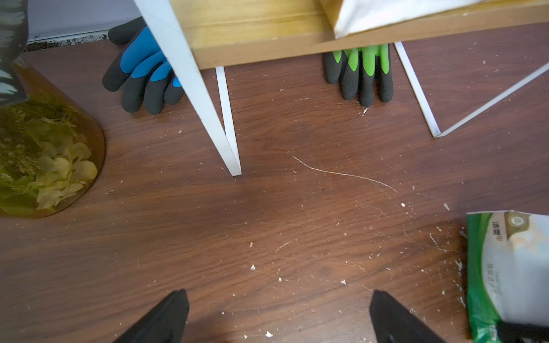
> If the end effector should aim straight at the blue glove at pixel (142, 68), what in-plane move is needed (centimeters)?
Just 17.0 cm to the left and 10.2 cm up.
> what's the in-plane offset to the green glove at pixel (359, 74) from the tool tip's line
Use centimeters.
Move 12.1 cm to the right and 9.7 cm up to align with the green glove at pixel (359, 74).
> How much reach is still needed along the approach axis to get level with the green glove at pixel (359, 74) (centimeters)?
Looks like 24.9 cm.
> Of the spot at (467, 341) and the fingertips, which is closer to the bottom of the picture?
The spot at (467, 341) is closer to the bottom edge than the fingertips.
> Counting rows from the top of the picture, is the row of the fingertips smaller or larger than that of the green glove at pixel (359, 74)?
The row number is larger for the fingertips.
